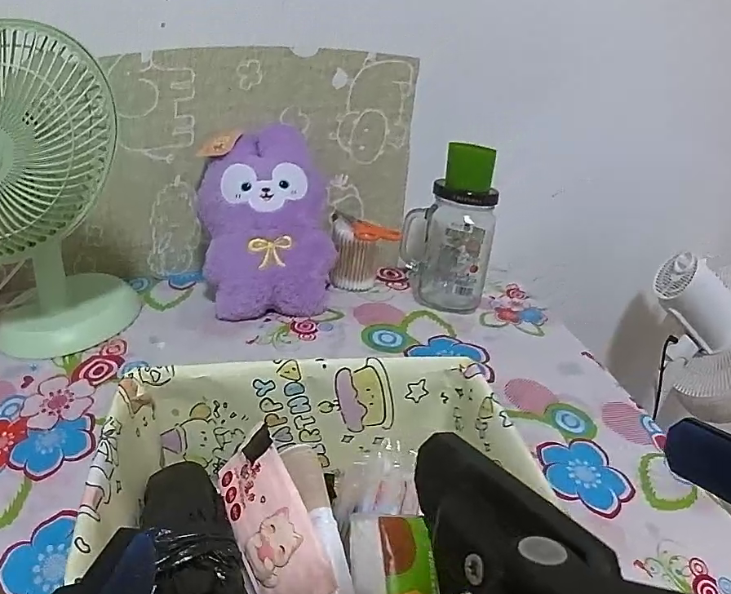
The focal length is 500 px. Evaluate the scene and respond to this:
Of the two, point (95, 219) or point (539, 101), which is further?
point (539, 101)

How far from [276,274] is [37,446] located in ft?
0.918

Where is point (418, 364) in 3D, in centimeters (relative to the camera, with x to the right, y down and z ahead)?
(2.9, 3.7, 27.6)

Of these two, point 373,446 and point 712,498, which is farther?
point 712,498

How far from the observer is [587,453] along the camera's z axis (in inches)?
14.33

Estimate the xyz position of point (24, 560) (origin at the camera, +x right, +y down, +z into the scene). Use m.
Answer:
(-0.206, 0.149, 0.219)

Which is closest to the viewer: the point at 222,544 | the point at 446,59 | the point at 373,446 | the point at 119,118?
the point at 222,544

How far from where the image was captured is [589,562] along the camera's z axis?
57 millimetres

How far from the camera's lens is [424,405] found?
0.930 ft

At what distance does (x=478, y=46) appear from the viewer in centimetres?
58.7

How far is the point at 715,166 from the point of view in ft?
2.448

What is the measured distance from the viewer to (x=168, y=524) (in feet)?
0.633

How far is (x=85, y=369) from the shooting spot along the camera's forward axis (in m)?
0.407

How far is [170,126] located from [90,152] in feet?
0.666

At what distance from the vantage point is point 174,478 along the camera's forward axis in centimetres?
22.4

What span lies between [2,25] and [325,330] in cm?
41.5

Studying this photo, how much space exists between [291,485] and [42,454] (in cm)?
22.8

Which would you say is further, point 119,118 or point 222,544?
point 119,118

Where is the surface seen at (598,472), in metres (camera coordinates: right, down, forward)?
(0.185, 0.128, 0.345)

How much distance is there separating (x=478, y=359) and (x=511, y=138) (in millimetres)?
344

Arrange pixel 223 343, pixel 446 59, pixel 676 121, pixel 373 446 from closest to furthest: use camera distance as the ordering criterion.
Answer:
pixel 373 446 < pixel 223 343 < pixel 446 59 < pixel 676 121

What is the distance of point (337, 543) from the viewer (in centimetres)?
19.0

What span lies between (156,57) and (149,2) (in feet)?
0.237
